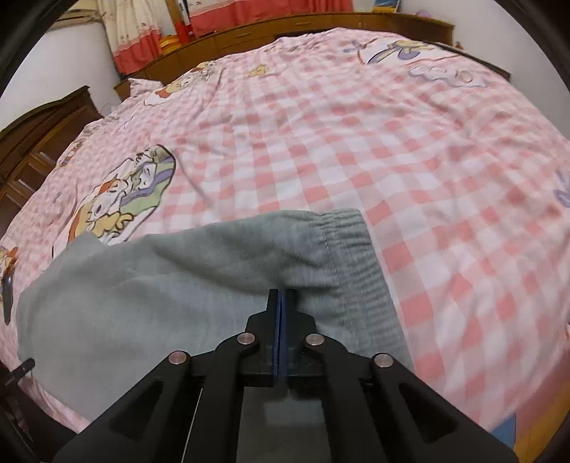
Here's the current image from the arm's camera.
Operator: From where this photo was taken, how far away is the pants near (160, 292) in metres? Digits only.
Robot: 0.129
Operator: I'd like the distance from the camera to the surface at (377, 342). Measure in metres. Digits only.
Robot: 0.077
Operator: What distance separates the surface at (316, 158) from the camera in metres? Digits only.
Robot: 0.186
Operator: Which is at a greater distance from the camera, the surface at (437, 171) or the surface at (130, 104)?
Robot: surface at (130, 104)
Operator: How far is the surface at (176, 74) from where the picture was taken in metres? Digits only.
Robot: 1.474
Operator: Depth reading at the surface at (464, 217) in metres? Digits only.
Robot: 0.124
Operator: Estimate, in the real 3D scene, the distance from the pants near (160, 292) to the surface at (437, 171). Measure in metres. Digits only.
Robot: 0.233
